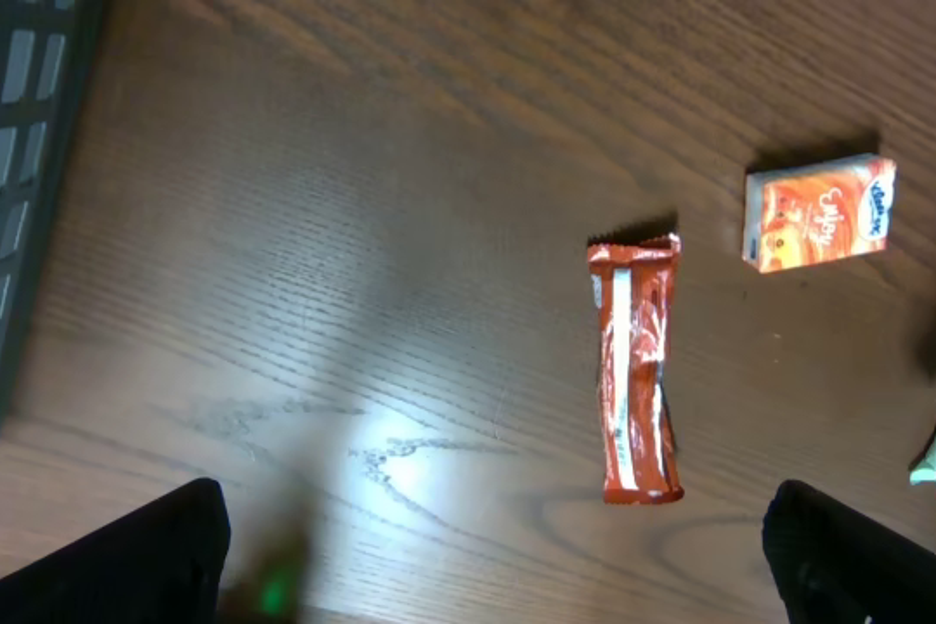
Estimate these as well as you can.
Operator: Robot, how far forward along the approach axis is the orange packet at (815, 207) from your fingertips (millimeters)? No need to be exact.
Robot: 221 millimeters.
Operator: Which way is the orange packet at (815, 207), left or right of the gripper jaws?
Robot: Right.
